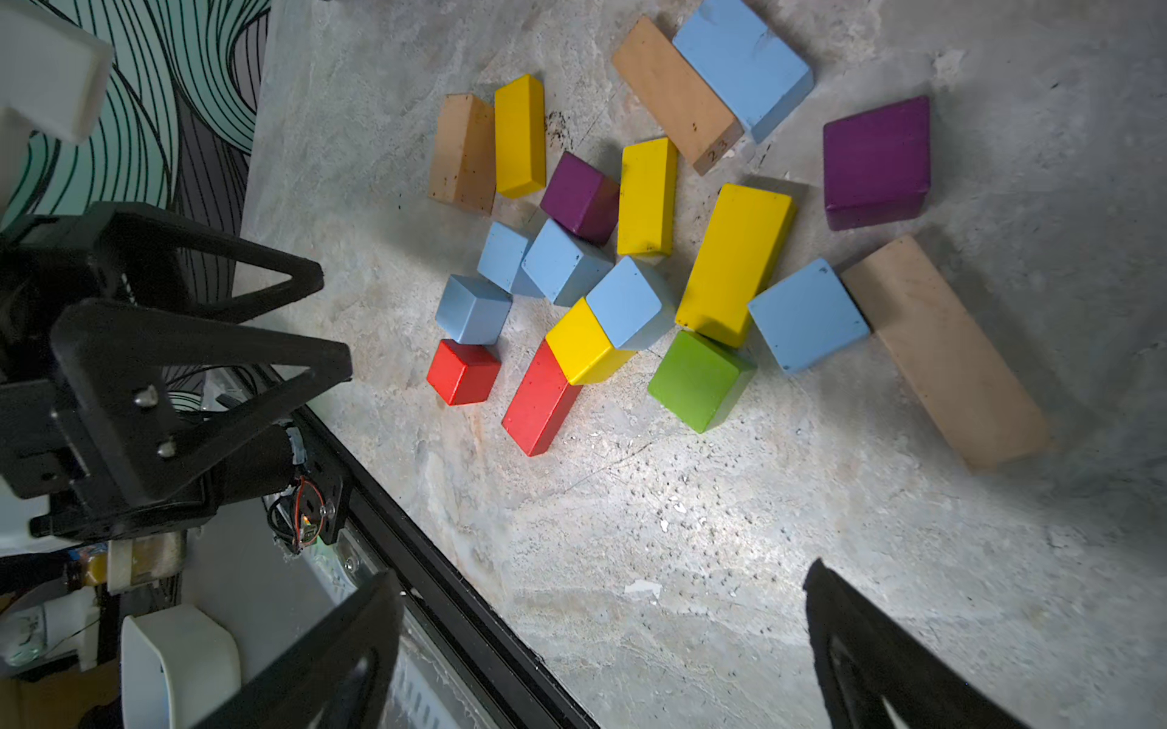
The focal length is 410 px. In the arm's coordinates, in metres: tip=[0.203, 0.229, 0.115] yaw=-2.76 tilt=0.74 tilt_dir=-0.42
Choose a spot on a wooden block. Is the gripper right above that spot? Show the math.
Wooden block: at (978, 403)
Where the gripper would land: (726, 486)
Error right in the image ≈ 0.085 m
Error up in the image ≈ 0.040 m
Image right, in the arm's axes = (cos(yaw), sin(yaw)) = (cos(-2.76), sin(-2.76)) = (-0.928, -0.372)
Image up, in the arm's axes = (-sin(yaw), cos(yaw)) = (0.372, -0.928)
Move = error right · image right + error up · image up = 0.085 · (-0.928, -0.372) + 0.040 · (0.372, -0.928) = (-0.064, -0.069) m
New position = tip + move = (0.203, 0.229) + (-0.064, -0.069) = (0.139, 0.160) m
Length of the move = √((-0.064)² + (-0.069)²) = 0.094 m
Lined up (within 0.02 m)? 0.094 ≥ 0.02, so no
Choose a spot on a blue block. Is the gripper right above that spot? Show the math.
Blue block: at (751, 69)
Where the gripper would land: (726, 486)
Error right in the image ≈ 0.016 m
Error up in the image ≈ 0.167 m
Image right, in the arm's axes = (cos(yaw), sin(yaw)) = (cos(-2.76), sin(-2.76)) = (-0.928, -0.372)
Image up, in the arm's axes = (-sin(yaw), cos(yaw)) = (0.372, -0.928)
Move = error right · image right + error up · image up = 0.016 · (-0.928, -0.372) + 0.167 · (0.372, -0.928) = (0.047, -0.161) m
New position = tip + move = (0.203, 0.229) + (0.047, -0.161) = (0.250, 0.068) m
Length of the move = √(0.047² + (-0.161)²) = 0.168 m
Lined up (within 0.02 m)? 0.168 ≥ 0.02, so no
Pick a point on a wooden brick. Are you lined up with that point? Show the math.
Wooden brick: at (459, 168)
Where the gripper would land: (726, 486)
Error right in the image ≈ -0.148 m
Error up in the image ≈ 0.164 m
Image right, in the arm's axes = (cos(yaw), sin(yaw)) = (cos(-2.76), sin(-2.76)) = (-0.928, -0.372)
Image up, in the arm's axes = (-sin(yaw), cos(yaw)) = (0.372, -0.928)
Move = error right · image right + error up · image up = -0.148 · (-0.928, -0.372) + 0.164 · (0.372, -0.928) = (0.198, -0.097) m
New position = tip + move = (0.203, 0.229) + (0.198, -0.097) = (0.401, 0.132) m
Length of the move = √(0.198² + (-0.097)²) = 0.220 m
Lined up (within 0.02 m)? 0.220 ≥ 0.02, so no
